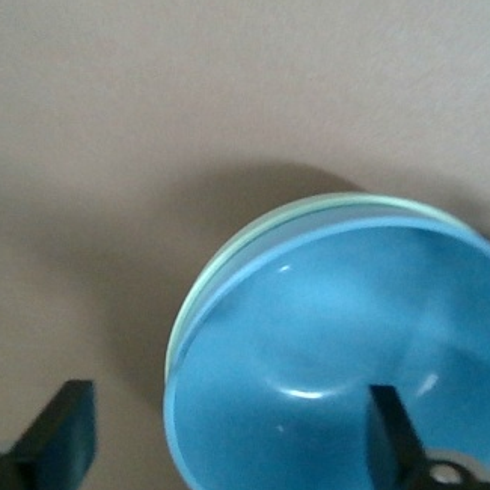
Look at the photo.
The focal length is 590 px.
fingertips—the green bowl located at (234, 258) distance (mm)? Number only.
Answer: 47
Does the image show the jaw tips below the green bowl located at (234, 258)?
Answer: yes
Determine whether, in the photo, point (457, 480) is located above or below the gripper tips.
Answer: below
